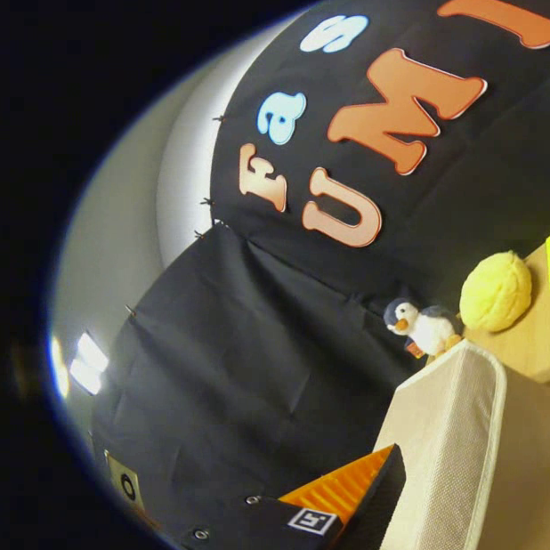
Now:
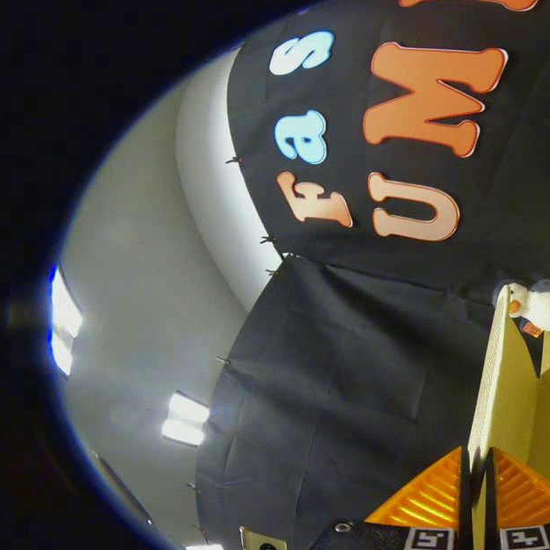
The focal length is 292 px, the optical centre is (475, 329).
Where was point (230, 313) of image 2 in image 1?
[149, 264]
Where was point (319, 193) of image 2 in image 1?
[268, 172]
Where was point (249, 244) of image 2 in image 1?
[191, 201]
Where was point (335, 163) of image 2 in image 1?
[293, 148]
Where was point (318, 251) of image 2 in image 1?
[246, 226]
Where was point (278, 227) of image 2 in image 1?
[220, 193]
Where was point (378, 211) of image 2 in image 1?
[311, 204]
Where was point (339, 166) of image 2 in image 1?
[295, 153]
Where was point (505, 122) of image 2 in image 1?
[452, 150]
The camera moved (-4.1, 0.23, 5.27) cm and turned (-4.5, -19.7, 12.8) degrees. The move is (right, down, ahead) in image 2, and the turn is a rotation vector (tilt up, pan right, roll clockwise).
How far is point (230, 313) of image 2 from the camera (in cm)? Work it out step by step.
Same point in image 1: (149, 264)
Lens distortion: too large to triangulate
Depth by eye ≈ 194.8 cm
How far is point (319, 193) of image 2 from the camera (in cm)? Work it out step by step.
Same point in image 1: (268, 172)
Lens distortion: too large to triangulate
Depth by eye ≈ 82.4 cm
